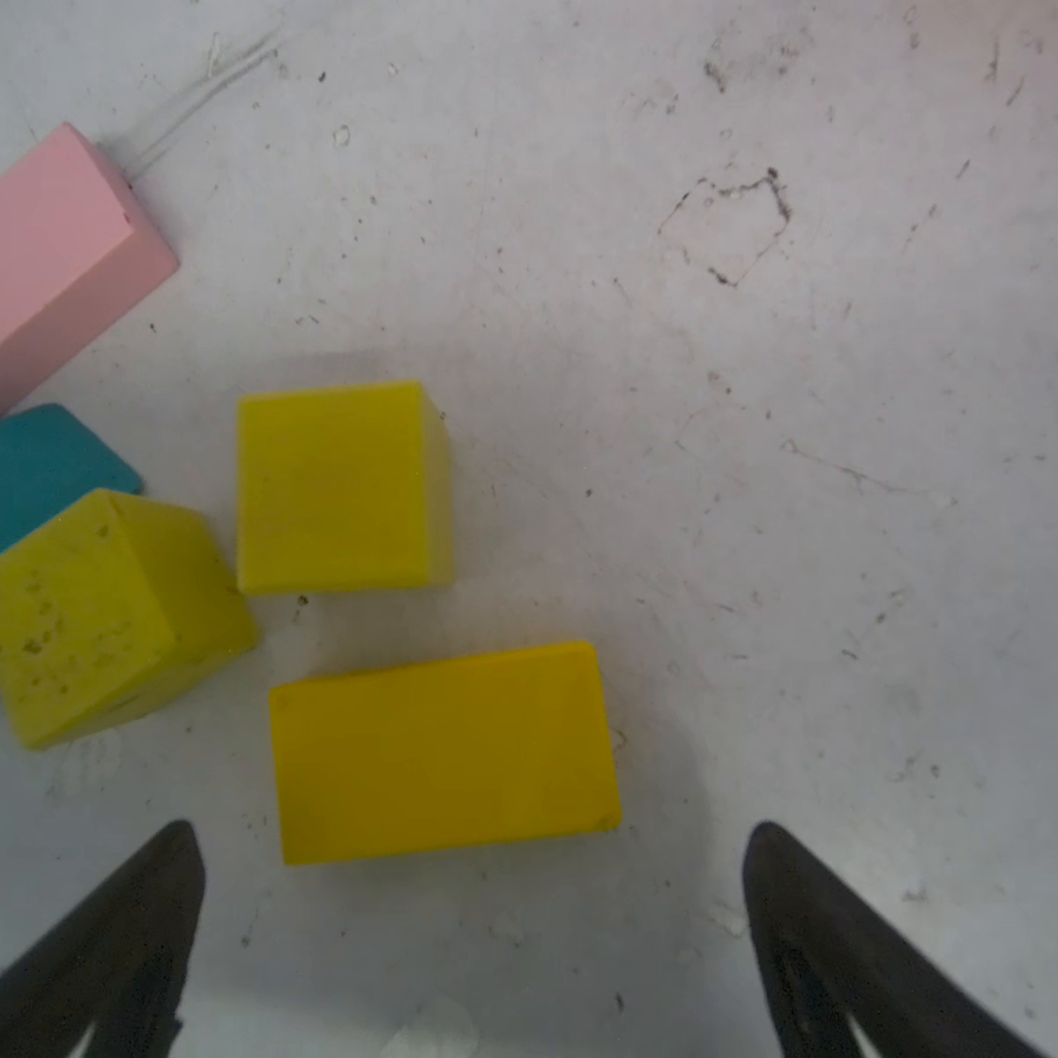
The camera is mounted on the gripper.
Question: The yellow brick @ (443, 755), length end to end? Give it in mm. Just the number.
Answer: 57

